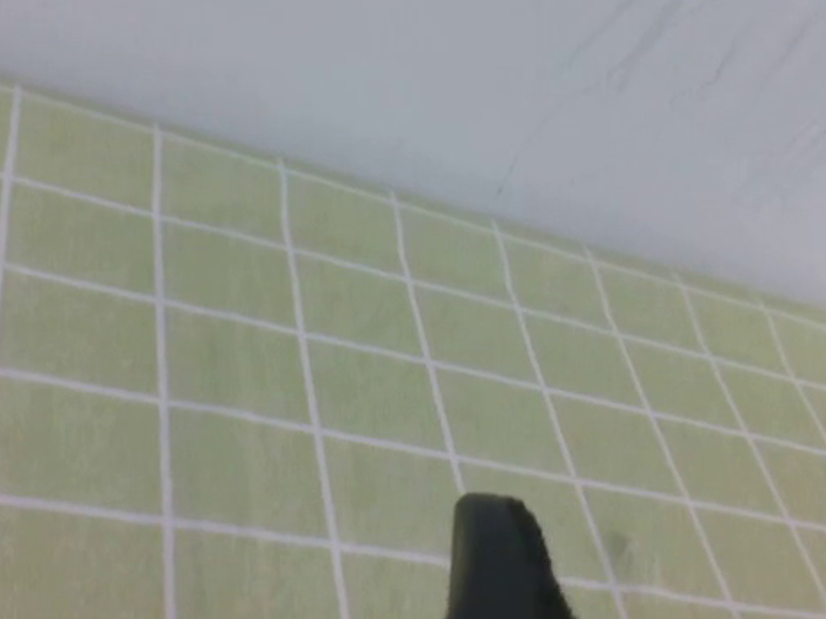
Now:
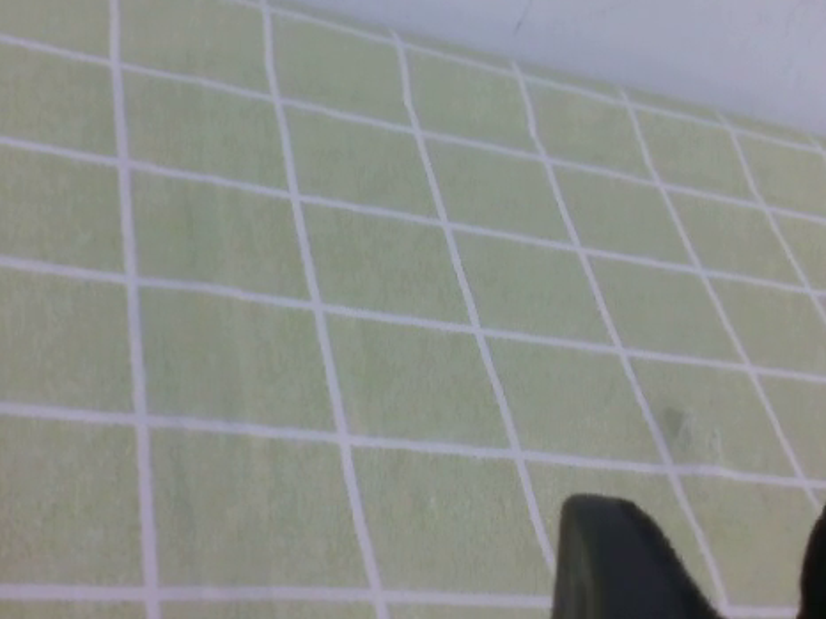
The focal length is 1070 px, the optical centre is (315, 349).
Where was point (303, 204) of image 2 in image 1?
[309, 341]
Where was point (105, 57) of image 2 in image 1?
[148, 210]
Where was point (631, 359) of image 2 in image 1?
[584, 487]
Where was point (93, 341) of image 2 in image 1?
[130, 452]
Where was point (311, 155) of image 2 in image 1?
[317, 298]
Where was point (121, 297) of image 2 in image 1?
[154, 416]
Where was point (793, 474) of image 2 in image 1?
[722, 597]
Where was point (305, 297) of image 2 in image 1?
[307, 421]
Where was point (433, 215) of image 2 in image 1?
[418, 354]
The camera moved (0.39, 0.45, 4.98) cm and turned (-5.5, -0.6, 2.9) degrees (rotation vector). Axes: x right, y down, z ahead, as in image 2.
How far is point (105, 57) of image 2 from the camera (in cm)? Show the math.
Same point in image 1: (148, 210)
Lens distortion: small
Corrected for the turn = (148, 210) rotated by (5.5, 0.6, -2.9) degrees = (147, 113)
Shift in y = 113 - 57 = 56 px
Pixels from centre = 113 - 349 = -236 px
Depth = (focal length * move down - pixels from centre * move ahead) / shift = (1070 * 0.45 - (-236) * 4.98) / 56 = (481.5 - (-1175.28)) / 56 = 1656.78 / 56 = 29.6 cm
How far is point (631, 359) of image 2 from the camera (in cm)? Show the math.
Same point in image 1: (584, 487)
Lens distortion: small
Corrected for the turn = (584, 487) rotated by (5.5, 0.6, -2.9) degrees = (598, 370)
Shift in x = 598 - 631 = -33 px
Pixels from centre = 598 - 315 = 283 px
Depth = (focal length * move right - pixels from centre * move ahead) / shift = (1070 * 0.39 - 283 * 4.98) / (-33) = (417.3 - 1409.34) / (-33) = -992.04 / (-33) = 30.1 cm
